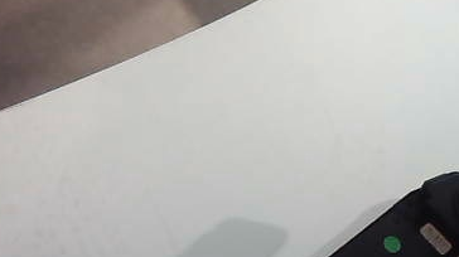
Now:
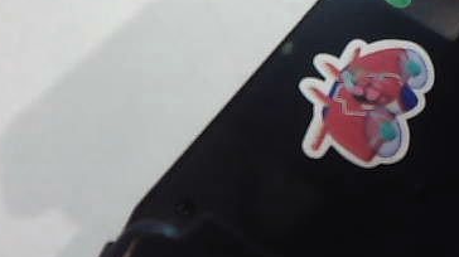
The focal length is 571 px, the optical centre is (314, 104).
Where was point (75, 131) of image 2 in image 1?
out of view
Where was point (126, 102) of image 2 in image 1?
out of view
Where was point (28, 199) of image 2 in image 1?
out of view
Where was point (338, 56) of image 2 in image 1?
out of view
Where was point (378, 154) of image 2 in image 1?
out of view
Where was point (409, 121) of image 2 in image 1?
out of view
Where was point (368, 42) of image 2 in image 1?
out of view
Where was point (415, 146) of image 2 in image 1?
out of view
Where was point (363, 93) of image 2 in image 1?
out of view
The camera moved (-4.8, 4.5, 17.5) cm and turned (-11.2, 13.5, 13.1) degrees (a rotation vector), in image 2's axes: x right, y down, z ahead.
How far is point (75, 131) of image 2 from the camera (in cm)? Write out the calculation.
In image 1: out of view, so can't triangulate
Estimated depth: about 14.6 cm
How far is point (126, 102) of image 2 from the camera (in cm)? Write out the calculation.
In image 1: out of view, so can't triangulate
Estimated depth: about 15.4 cm
